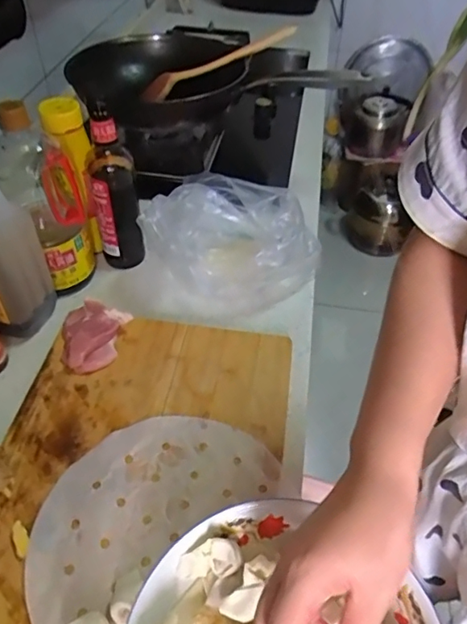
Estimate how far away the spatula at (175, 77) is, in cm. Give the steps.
Endpoints: (142, 99), (290, 26)
Real size ≈ 29.2 cm
Size in pixels = √((290 - 142)² + (99 - 26)²) = 165 px
Focal length ≈ 500 px
Distance = focal length · real size / size in pixels = 500 · 29.2 / 165 = 88.5 cm
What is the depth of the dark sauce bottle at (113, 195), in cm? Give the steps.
Endpoints: (101, 102), (122, 269)
Real size ≈ 23.2 cm
Size in pixels = √((122 - 101)² + (269 - 102)²) = 168 px
Distance = focal length · real size / size in pixels = 500 · 23.2 / 168 = 69.0 cm
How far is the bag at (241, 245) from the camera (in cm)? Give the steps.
Endpoints: (171, 275), (299, 203)
Real size ≈ 20.6 cm
Size in pixels = √((299 - 171)² + (275 - 203)²) = 147 px
Distance = focal length · real size / size in pixels = 500 · 20.6 / 147 = 70.1 cm
